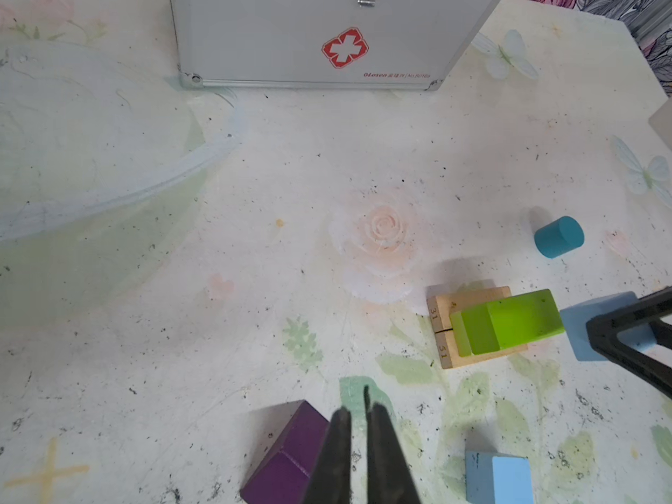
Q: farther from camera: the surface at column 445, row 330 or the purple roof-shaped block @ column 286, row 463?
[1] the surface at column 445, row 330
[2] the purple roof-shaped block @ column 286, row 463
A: [1] the surface at column 445, row 330
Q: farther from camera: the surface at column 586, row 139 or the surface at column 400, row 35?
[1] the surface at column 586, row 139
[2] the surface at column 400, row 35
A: [1] the surface at column 586, row 139
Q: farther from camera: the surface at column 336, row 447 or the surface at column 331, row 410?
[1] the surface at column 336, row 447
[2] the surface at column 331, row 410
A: [2] the surface at column 331, row 410
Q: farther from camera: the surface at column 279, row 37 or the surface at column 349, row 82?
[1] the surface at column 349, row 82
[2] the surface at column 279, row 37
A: [1] the surface at column 349, row 82
